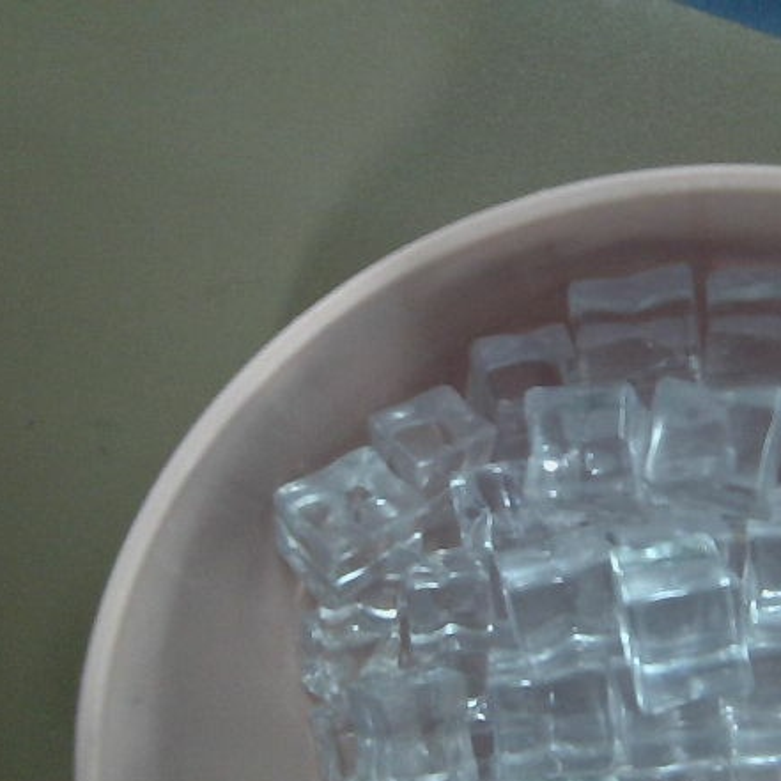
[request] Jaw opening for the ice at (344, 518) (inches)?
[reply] 1.1
